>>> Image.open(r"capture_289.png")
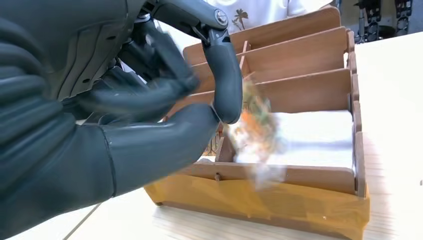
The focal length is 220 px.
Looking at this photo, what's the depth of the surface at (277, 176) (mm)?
150

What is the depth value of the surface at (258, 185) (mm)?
163

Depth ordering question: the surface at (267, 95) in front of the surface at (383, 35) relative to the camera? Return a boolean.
True

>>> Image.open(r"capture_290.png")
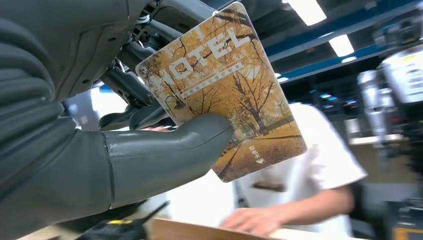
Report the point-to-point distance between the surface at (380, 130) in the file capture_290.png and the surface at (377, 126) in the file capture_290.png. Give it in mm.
36

